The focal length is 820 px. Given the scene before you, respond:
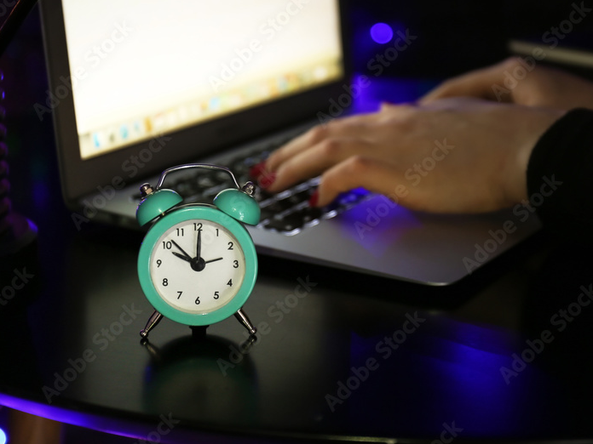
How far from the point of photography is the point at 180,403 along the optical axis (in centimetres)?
51

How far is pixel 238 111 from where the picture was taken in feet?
3.46

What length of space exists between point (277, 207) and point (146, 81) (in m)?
0.22

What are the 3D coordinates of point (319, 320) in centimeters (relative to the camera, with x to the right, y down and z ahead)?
(2, 8, 63)

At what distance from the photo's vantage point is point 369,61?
6.75 feet

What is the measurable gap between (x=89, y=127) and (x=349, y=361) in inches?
16.8

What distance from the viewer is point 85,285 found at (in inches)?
27.7

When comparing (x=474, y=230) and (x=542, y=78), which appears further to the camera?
(x=542, y=78)

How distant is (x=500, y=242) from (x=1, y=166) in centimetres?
44

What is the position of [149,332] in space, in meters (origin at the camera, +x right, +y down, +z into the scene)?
(-0.11, 0.08, 0.61)

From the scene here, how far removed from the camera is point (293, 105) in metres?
1.16

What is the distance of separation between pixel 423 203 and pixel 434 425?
36 cm

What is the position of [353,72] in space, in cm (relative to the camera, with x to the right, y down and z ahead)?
(9, -24, 130)

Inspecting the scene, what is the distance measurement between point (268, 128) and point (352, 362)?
60 cm

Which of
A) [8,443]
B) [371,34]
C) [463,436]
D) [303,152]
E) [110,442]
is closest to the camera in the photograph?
[463,436]

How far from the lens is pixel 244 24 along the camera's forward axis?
1046 millimetres

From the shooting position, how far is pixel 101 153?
86cm

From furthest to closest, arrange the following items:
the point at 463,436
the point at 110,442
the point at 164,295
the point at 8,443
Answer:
the point at 110,442 → the point at 8,443 → the point at 164,295 → the point at 463,436

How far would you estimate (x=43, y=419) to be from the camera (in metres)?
0.74

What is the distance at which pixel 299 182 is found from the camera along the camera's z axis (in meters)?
0.91

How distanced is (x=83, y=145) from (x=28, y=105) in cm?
68

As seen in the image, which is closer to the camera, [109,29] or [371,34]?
[109,29]
